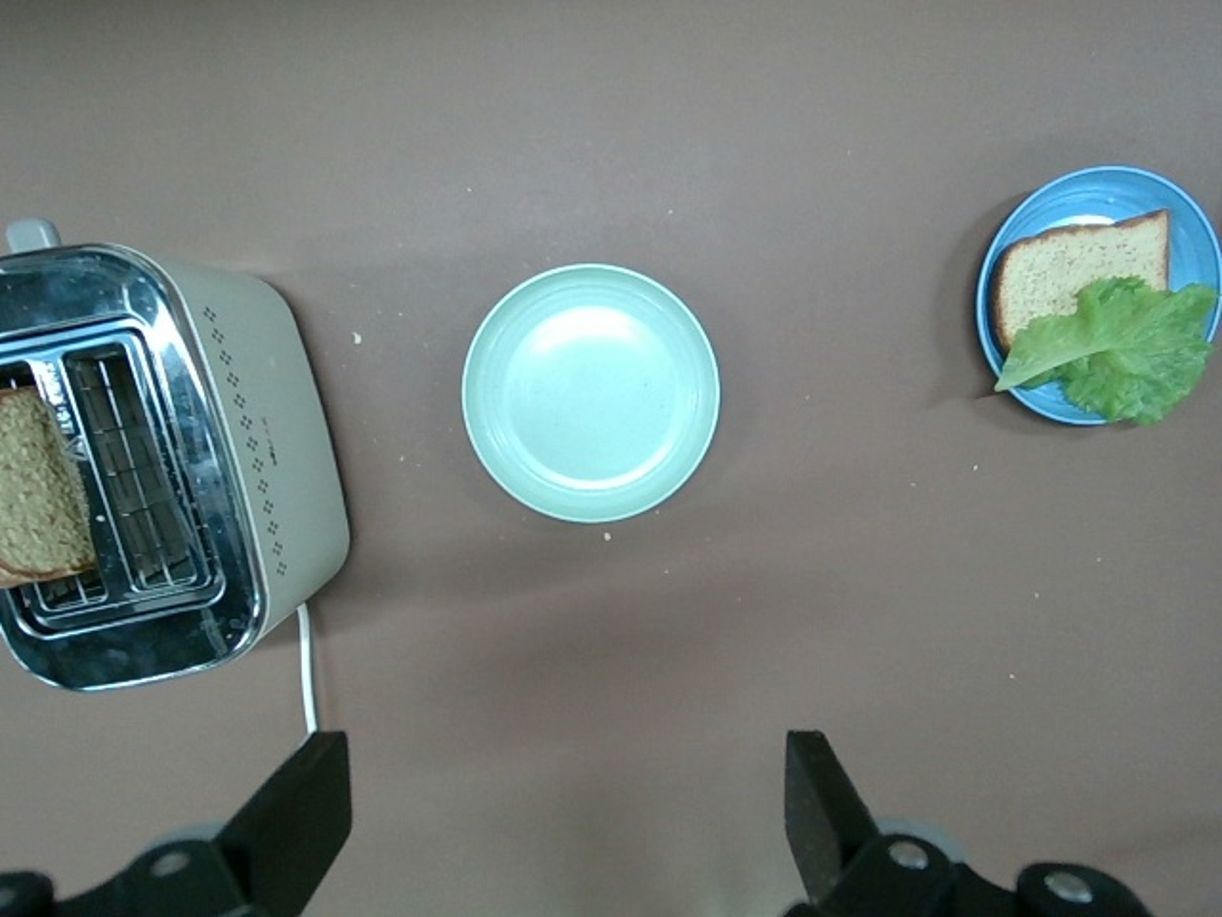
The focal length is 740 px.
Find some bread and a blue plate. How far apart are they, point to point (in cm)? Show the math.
Bread: at (1041, 272), depth ≈ 57.8 cm
Blue plate: at (592, 390), depth ≈ 58.8 cm
Offset across the image ≈ 36.5 cm
Depth offset = 58.8 - 57.8 = 1.0 cm
Distance = √(offset across the image² + depth offset²) = √(36.5² + 1.0²) = 36.5 cm
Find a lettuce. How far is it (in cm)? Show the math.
Location: (1127, 358)
Opposite edges: (1098, 414), (1113, 279)
Size in pixels = √((1113 - 1098)² + (414 - 279)²) = 136 px
Actual size ≈ 10.6 cm
Distance from the camera = focal length × actual size / size in pixels = 740 × 10.6 / 136 = 57.7 cm
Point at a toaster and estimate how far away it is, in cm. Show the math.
Location: (167, 363)
Opposite edges: (174, 260), (174, 675)
Size in pixels = 675 - 260 = 415 px
Actual size ≈ 24.0 cm
Distance from the camera = focal length × actual size / size in pixels = 740 × 24.0 / 415 = 42.8 cm
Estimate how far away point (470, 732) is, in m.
0.635
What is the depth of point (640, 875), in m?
0.662
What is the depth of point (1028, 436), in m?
0.617
